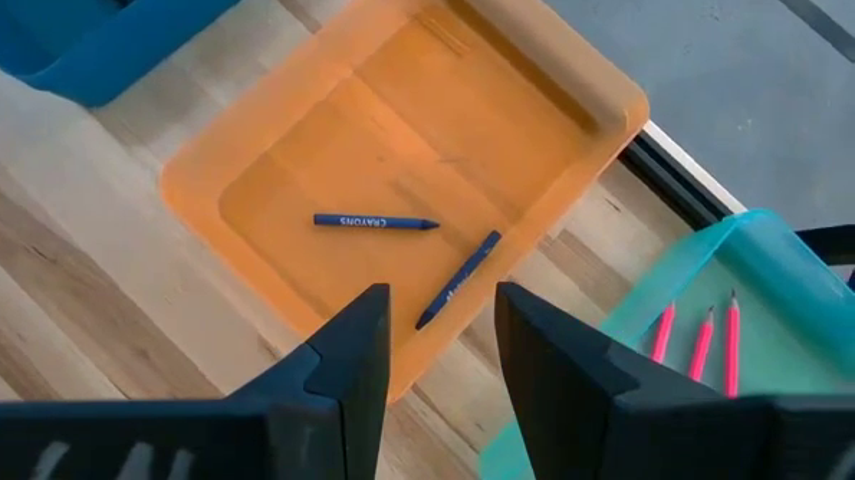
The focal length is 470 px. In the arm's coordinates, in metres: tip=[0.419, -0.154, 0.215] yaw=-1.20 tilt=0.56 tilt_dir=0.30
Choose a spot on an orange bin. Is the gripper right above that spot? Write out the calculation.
Orange bin: at (365, 150)
Going straight down, the gripper lands at: (406, 310)
Offset right in the image ≈ -0.030 m
Offset up in the image ≈ 0.116 m
Image right, in the arm's axes = (cos(yaw), sin(yaw)) = (cos(-1.20), sin(-1.20)) = (0.362, -0.932)
Image up, in the arm's axes = (-sin(yaw), cos(yaw)) = (0.932, 0.362)
Move = offset right × image right + offset up × image up = -0.030 × (0.362, -0.932) + 0.116 × (0.932, 0.362) = (0.097, 0.070) m
New position = tip + move = (0.419, -0.154) + (0.097, 0.070) = (0.516, -0.084) m
Length of the move = √(0.097² + 0.070²) = 0.120 m
Lined up (within 0.02 m)? 0.120 ≥ 0.02, so no
